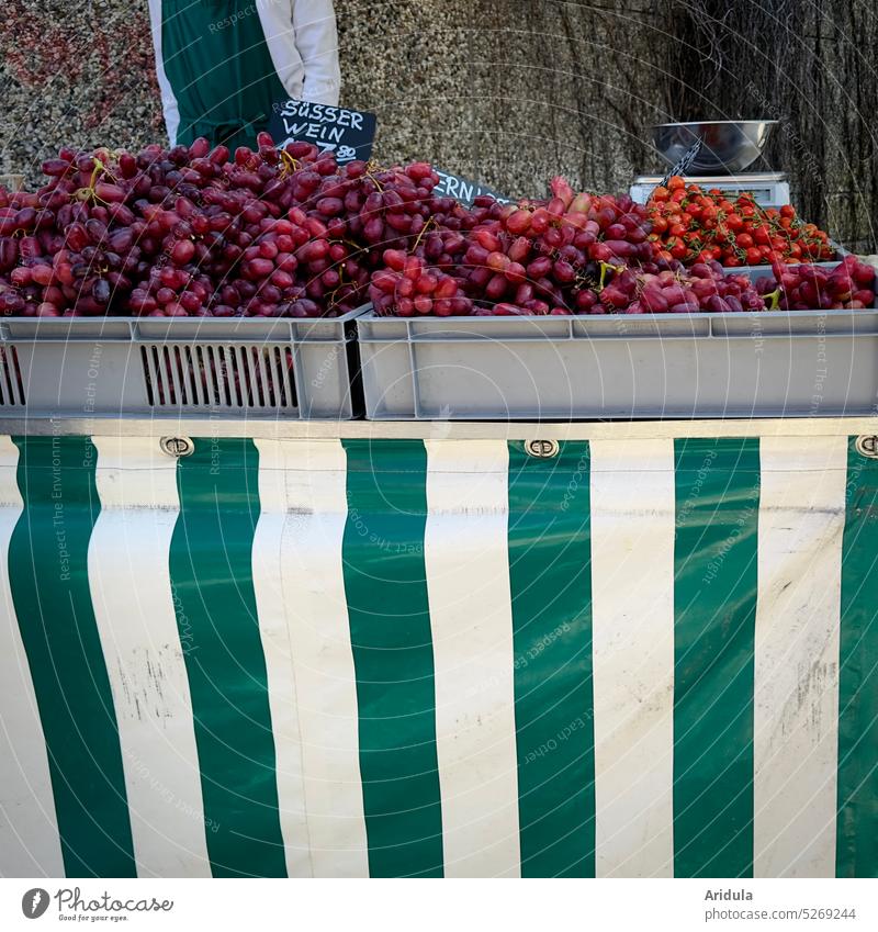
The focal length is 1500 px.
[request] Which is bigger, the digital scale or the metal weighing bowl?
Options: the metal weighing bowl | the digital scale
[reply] the digital scale
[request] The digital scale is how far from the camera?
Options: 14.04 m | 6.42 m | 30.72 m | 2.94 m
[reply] 2.94 m
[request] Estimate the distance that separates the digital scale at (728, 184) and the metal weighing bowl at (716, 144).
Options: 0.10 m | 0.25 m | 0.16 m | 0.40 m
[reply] 0.10 m
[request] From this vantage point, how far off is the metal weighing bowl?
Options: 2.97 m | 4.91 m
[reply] 2.97 m
